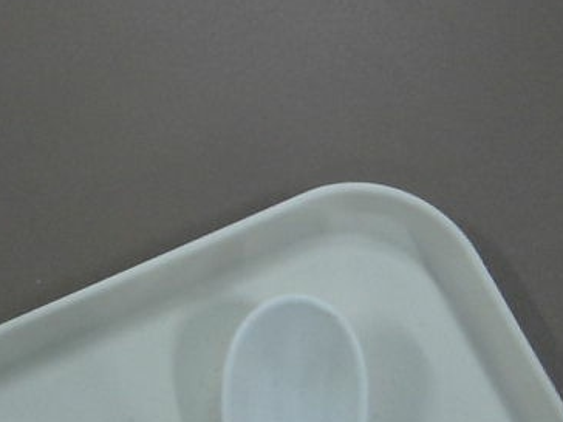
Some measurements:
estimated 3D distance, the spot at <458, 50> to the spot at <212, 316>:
0.112m
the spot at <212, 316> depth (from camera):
0.193m
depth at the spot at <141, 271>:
0.187m
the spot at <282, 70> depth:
0.220m
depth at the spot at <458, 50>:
0.228m
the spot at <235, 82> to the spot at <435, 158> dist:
0.063m
